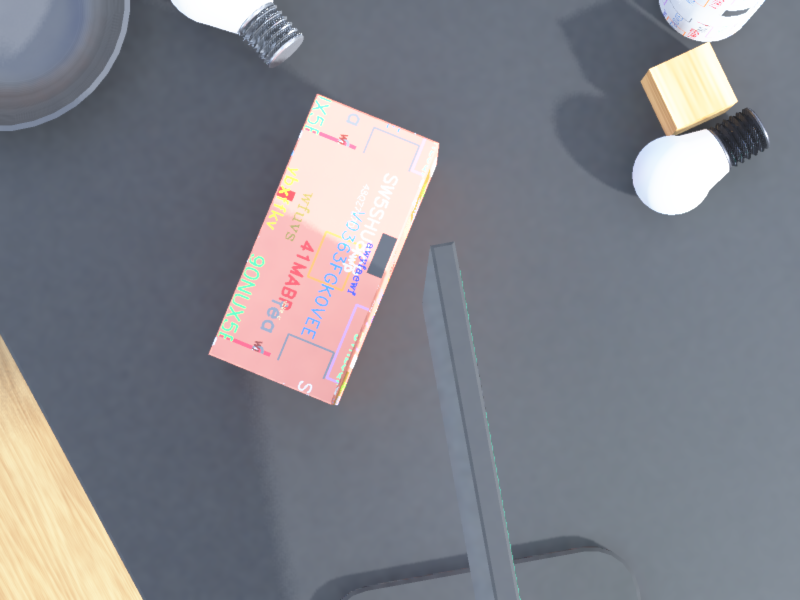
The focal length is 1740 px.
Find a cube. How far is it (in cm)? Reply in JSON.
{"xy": [688, 90], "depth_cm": 92.5}
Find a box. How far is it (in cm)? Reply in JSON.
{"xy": [326, 250], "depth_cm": 87.7}
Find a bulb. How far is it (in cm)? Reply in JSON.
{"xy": [695, 162], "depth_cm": 91.8}
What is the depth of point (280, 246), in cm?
87.7
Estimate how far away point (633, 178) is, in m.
0.935
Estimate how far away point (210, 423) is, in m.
0.950
